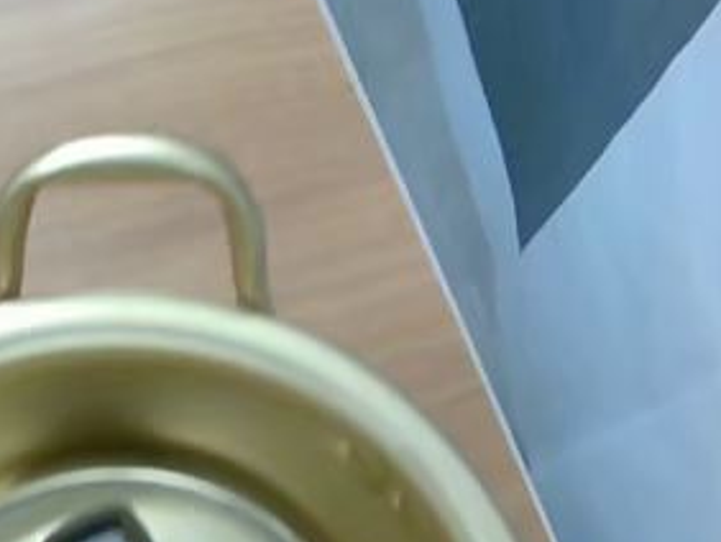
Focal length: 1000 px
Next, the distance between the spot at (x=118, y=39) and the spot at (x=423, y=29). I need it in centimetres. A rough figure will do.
~16 cm.
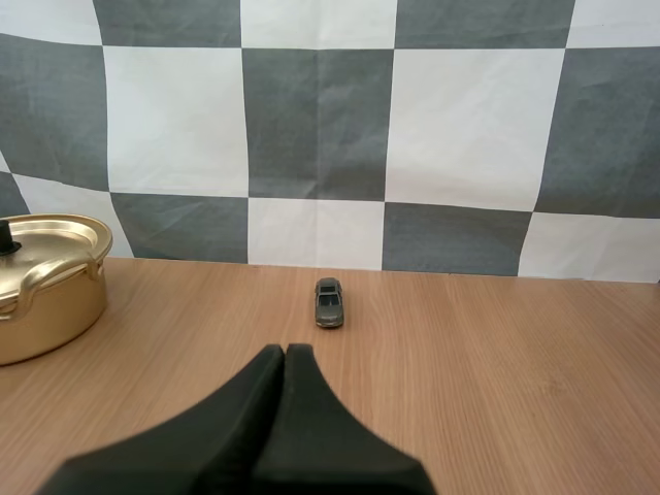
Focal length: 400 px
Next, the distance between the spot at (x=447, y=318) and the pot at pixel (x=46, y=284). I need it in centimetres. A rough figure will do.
~34 cm.
